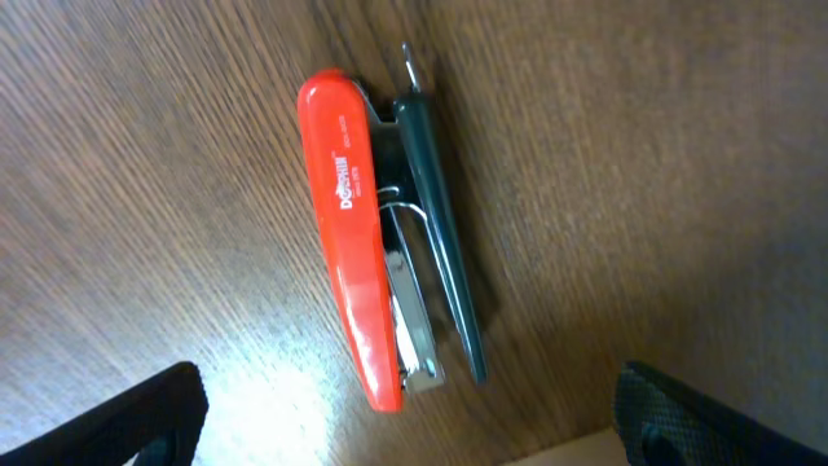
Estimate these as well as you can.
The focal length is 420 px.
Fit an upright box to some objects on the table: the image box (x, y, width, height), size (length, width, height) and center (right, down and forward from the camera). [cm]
1. red stapler: [298, 44, 188, 368]; [10.0, 3.8, 2.2]; [-0.6, 0.5, 12.1] cm

